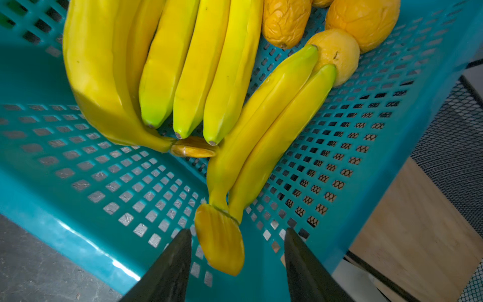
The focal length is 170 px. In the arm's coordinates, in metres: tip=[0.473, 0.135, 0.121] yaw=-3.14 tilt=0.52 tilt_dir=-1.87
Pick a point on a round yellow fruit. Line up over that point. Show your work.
Round yellow fruit: at (366, 18)
Spot straight below the gripper: (231, 227)
Error right in the picture: about 0.131 m
Error up in the picture: about 0.164 m
Picture right, in the arm's axes = (cos(yaw), sin(yaw)) = (cos(-3.14), sin(-3.14)) = (-1.000, -0.002)
Picture up, in the arm's axes = (-sin(yaw), cos(yaw)) = (0.002, -1.000)
Move = error right * picture right + error up * picture up = 0.131 * (-1.000, -0.002) + 0.164 * (0.002, -1.000) = (-0.131, -0.164) m
New position = tip + move = (0.473, 0.135) + (-0.131, -0.164) = (0.342, -0.029) m
Length of the move = sqrt((-0.131)^2 + (-0.164)^2) = 0.210 m
Already lined up (within 0.02 m)? 0.210 >= 0.02, so no
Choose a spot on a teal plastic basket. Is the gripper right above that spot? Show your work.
Teal plastic basket: at (106, 200)
Spot straight below the gripper: (231, 227)
Error right in the picture: about -0.075 m
Error up in the picture: about 0.020 m
Picture right, in the arm's axes = (cos(yaw), sin(yaw)) = (cos(-3.14), sin(-3.14)) = (-1.000, -0.002)
Picture up, in the arm's axes = (-sin(yaw), cos(yaw)) = (0.002, -1.000)
Move = error right * picture right + error up * picture up = -0.075 * (-1.000, -0.002) + 0.020 * (0.002, -1.000) = (0.075, -0.020) m
New position = tip + move = (0.473, 0.135) + (0.075, -0.020) = (0.548, 0.115) m
Length of the move = sqrt(0.075^2 + (-0.020)^2) = 0.078 m
Lined up (within 0.02 m)? 0.078 >= 0.02, so no
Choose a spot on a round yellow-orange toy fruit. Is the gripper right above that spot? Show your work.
Round yellow-orange toy fruit: at (285, 14)
Spot straight below the gripper: (231, 227)
Error right in the picture: about 0.058 m
Error up in the picture: about 0.169 m
Picture right, in the arm's axes = (cos(yaw), sin(yaw)) = (cos(-3.14), sin(-3.14)) = (-1.000, -0.002)
Picture up, in the arm's axes = (-sin(yaw), cos(yaw)) = (0.002, -1.000)
Move = error right * picture right + error up * picture up = 0.058 * (-1.000, -0.002) + 0.169 * (0.002, -1.000) = (-0.058, -0.169) m
New position = tip + move = (0.473, 0.135) + (-0.058, -0.169) = (0.415, -0.034) m
Length of the move = sqrt((-0.058)^2 + (-0.169)^2) = 0.179 m
Lined up (within 0.02 m)? 0.179 >= 0.02, so no
